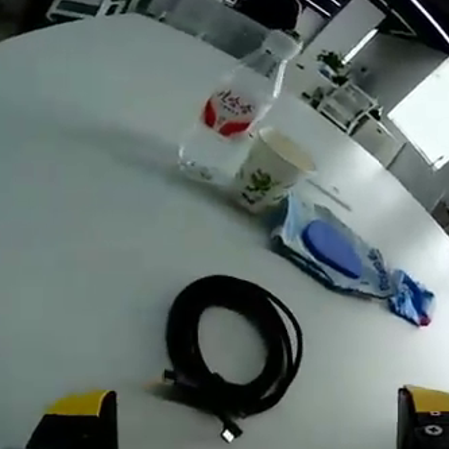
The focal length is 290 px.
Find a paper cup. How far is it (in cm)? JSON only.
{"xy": [278, 162], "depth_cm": 25.8}
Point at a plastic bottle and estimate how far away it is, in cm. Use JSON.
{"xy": [215, 143], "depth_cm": 25.4}
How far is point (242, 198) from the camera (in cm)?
30.0
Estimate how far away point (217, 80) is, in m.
0.522
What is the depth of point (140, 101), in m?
0.316
